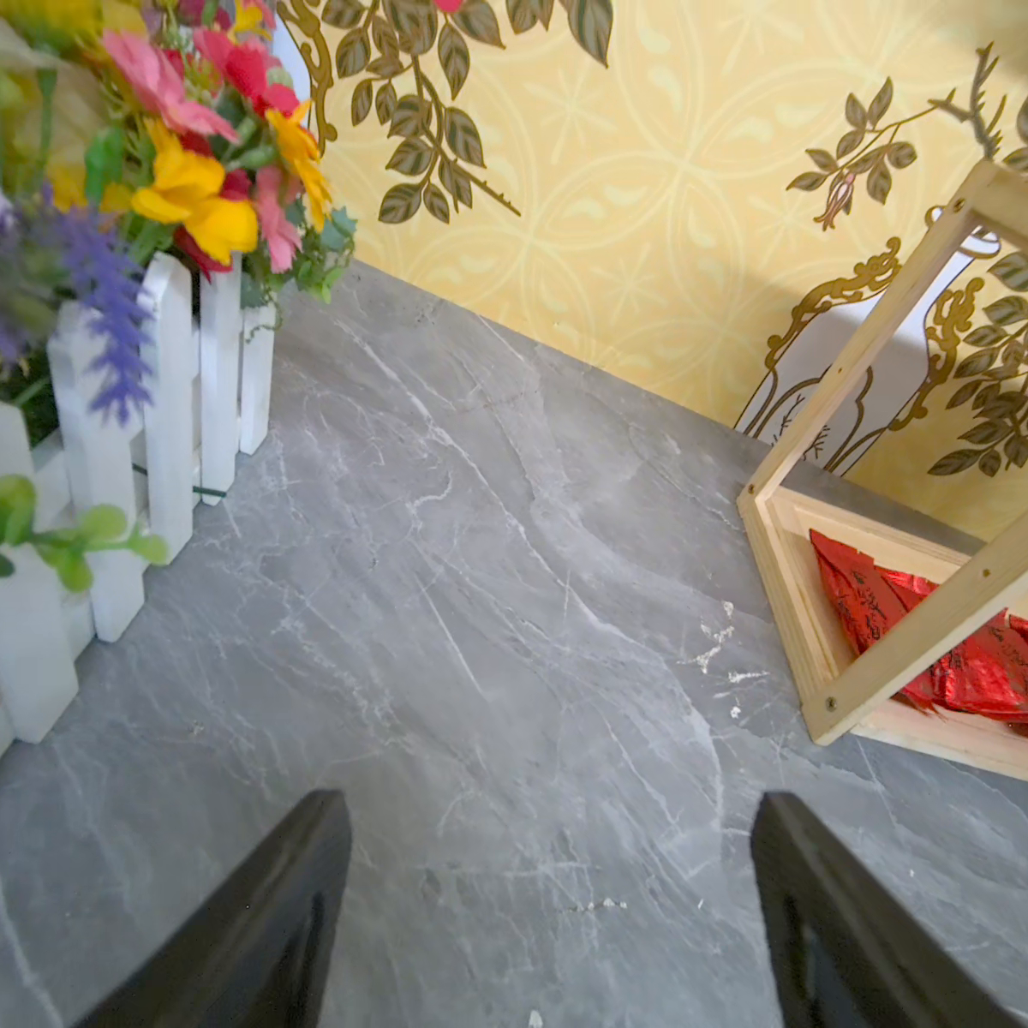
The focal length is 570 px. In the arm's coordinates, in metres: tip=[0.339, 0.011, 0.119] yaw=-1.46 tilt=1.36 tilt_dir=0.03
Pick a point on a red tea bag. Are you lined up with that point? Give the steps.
Red tea bag: pixel (870, 608)
Spot straight below the gripper: (397, 1002)
Gap right in the picture ≈ 0.217 m
Gap up in the picture ≈ 0.162 m
Picture right, in the arm's axes = (cos(yaw), sin(yaw)) = (cos(-1.46), sin(-1.46)) = (0.111, -0.994)
Picture up, in the arm's axes = (-sin(yaw), cos(yaw)) = (0.994, 0.111)
Move = gap right × picture right + gap up × picture up = 0.217 × (0.111, -0.994) + 0.162 × (0.994, 0.111) = (0.185, -0.198) m
Goal = tip + move = (0.339, 0.011) + (0.185, -0.198) = (0.524, -0.187) m
Distance to move = √(0.185² + (-0.198)²) = 0.271 m
Lined up (within 0.02 m)? 0.271 ≥ 0.02, so no
